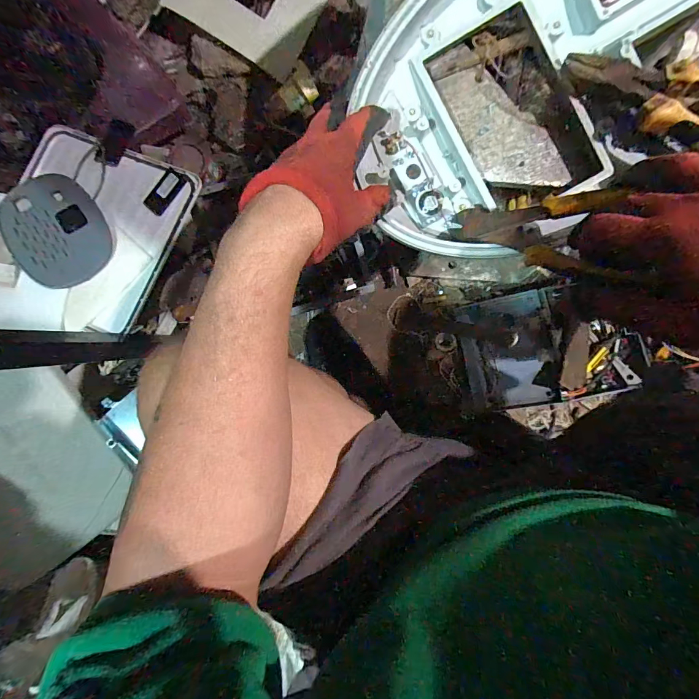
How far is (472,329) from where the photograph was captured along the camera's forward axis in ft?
2.375

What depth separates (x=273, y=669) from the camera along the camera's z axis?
8.47 inches

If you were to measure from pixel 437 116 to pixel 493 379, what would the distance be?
0.494m

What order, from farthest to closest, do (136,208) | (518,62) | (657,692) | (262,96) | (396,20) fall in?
(262,96), (136,208), (518,62), (396,20), (657,692)

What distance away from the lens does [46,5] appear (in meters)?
0.529

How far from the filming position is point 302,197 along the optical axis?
9.41 inches

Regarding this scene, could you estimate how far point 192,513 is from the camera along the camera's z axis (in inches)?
8.27

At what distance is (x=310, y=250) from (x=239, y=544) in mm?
192

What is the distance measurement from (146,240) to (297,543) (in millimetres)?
551

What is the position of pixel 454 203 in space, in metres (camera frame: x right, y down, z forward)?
(0.104, -0.145, 0.364)

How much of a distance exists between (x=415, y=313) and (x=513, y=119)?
1.325 ft

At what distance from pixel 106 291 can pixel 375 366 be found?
1.592 ft

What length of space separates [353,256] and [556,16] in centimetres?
40.2

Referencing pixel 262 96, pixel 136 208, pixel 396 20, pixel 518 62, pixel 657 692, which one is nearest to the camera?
pixel 657 692

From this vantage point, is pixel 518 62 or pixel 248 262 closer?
pixel 248 262

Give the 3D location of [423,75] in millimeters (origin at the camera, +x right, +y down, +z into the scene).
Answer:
(71, -263, 348)

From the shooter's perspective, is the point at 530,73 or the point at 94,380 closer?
the point at 530,73

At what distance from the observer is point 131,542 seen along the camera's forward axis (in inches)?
8.36

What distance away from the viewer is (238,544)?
0.225m

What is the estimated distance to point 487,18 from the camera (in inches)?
13.49

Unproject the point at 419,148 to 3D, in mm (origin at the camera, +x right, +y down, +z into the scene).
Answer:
(68, -194, 352)

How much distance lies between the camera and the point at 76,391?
0.606 m

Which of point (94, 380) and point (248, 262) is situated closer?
point (248, 262)
